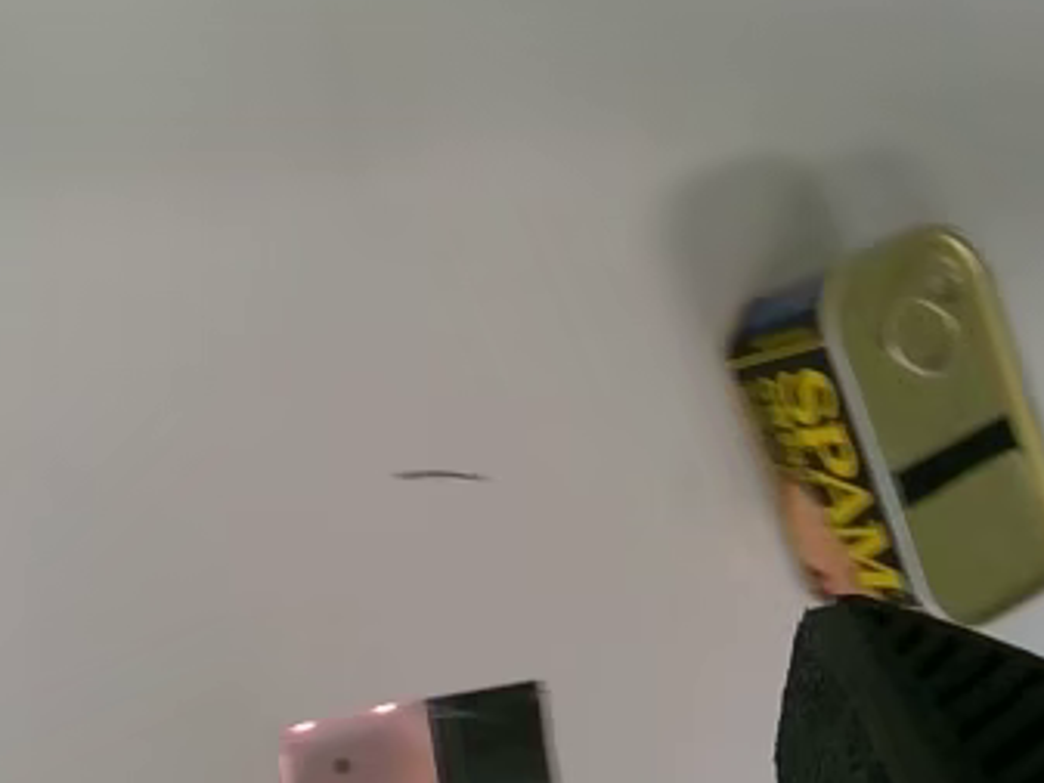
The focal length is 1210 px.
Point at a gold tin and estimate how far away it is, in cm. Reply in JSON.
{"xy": [878, 372], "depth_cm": 29.3}
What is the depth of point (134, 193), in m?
0.282
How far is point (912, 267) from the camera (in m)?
0.295
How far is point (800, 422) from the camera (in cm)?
31.6
